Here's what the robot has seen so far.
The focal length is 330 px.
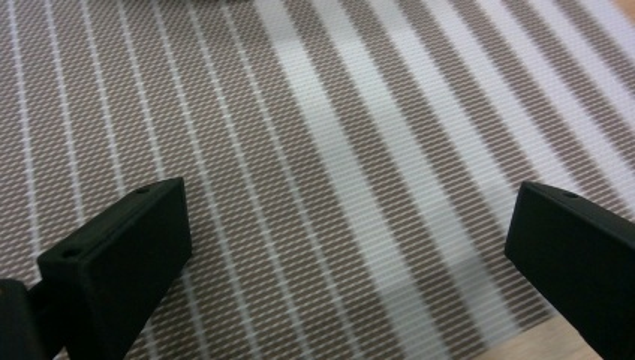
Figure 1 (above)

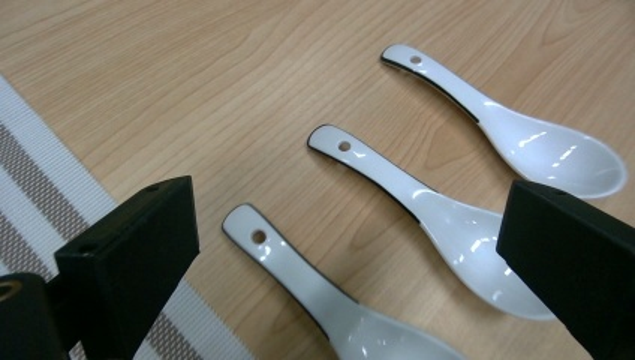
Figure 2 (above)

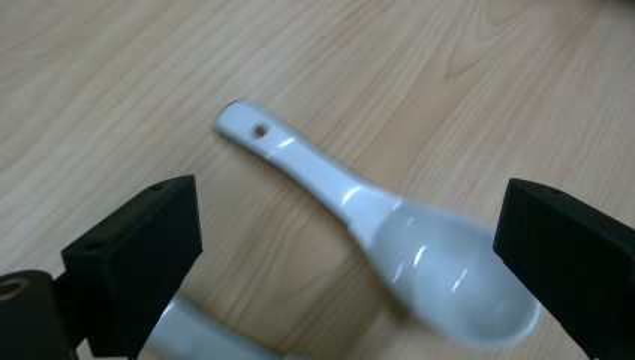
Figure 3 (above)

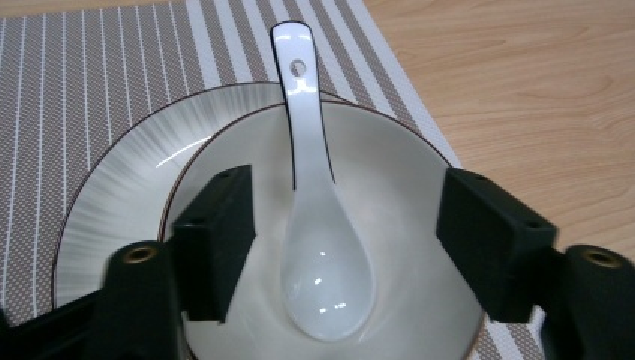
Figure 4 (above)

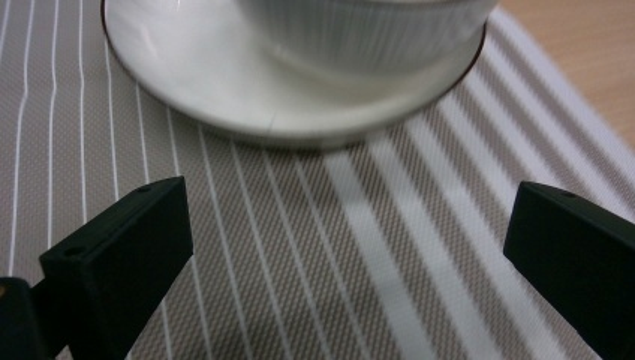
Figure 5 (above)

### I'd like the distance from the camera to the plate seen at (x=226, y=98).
15.6 cm

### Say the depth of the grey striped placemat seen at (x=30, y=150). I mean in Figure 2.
15.9 cm

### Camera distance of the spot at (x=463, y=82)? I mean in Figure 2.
17.8 cm

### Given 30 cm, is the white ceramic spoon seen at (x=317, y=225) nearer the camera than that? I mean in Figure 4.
yes

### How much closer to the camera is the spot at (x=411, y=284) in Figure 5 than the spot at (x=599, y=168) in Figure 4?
10.6 cm

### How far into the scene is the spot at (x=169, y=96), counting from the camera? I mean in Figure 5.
14.1 cm

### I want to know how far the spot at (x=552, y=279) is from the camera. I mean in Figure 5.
7.6 cm

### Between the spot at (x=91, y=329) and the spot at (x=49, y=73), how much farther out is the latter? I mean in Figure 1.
6.0 cm

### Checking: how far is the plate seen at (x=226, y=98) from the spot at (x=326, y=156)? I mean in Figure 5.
5.6 cm

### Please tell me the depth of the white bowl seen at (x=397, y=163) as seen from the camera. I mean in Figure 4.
14.4 cm

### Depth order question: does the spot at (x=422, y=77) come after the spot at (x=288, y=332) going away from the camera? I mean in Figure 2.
yes

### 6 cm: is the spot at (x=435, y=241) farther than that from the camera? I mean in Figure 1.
yes

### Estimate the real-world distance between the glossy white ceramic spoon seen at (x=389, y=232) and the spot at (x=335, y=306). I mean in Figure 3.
3.5 cm

